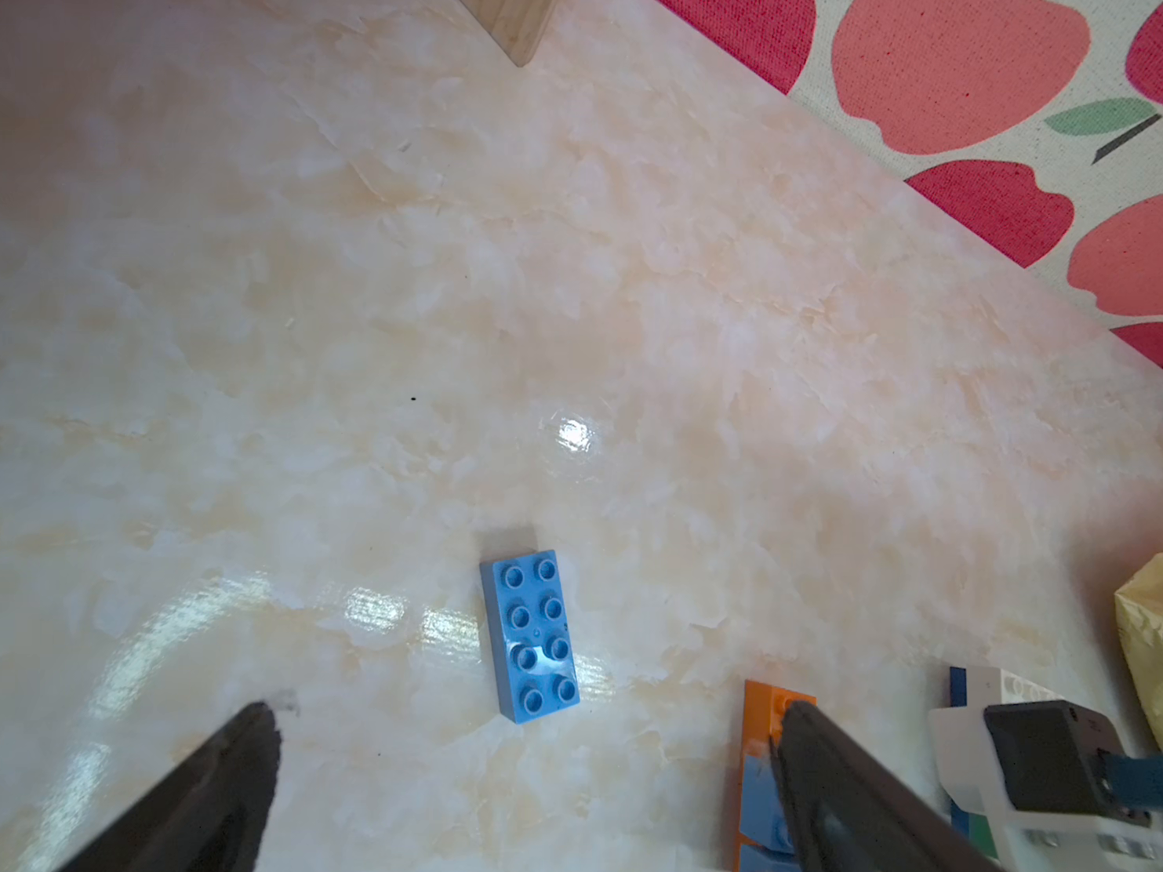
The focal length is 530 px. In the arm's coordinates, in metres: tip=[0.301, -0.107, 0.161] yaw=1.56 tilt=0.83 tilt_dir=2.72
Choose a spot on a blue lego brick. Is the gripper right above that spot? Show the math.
Blue lego brick: pixel (528, 638)
Spot straight below the gripper: (396, 647)
Gap right in the picture ≈ 0.053 m
Gap up in the picture ≈ 0.003 m
Picture right, in the arm's axes = (cos(yaw), sin(yaw)) = (cos(1.56), sin(1.56)) = (0.011, 1.000)
Picture up, in the arm's axes = (-sin(yaw), cos(yaw)) = (-1.000, 0.011)
Move = gap right × picture right + gap up × picture up = 0.053 × (0.011, 1.000) + 0.003 × (-1.000, 0.011) = (-0.002, 0.053) m
New position = tip + move = (0.301, -0.107) + (-0.002, 0.053) = (0.299, -0.054) m
Length of the move = √((-0.002)² + 0.053²) = 0.053 m
Lined up (within 0.02 m)? 0.053 ≥ 0.02, so no
